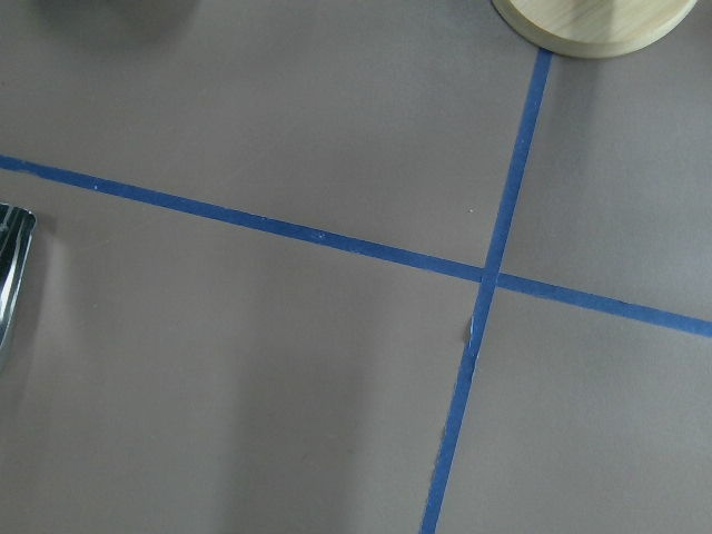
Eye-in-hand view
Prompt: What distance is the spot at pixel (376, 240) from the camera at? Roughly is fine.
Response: Somewhere near 0.35 meters.

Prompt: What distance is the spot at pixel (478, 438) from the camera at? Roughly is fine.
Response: Somewhere near 0.34 meters.

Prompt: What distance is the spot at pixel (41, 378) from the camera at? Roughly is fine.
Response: Somewhere near 0.37 meters.

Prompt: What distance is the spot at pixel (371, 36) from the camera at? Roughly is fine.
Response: Somewhere near 0.36 meters.

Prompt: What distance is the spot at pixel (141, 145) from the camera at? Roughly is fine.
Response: Somewhere near 0.37 meters.

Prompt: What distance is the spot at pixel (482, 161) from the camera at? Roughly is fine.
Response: Somewhere near 0.35 meters.

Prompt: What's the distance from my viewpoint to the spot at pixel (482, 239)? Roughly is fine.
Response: It's 0.35 meters away.

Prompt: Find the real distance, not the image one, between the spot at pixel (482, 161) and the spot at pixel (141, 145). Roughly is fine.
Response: 0.24 meters or so.

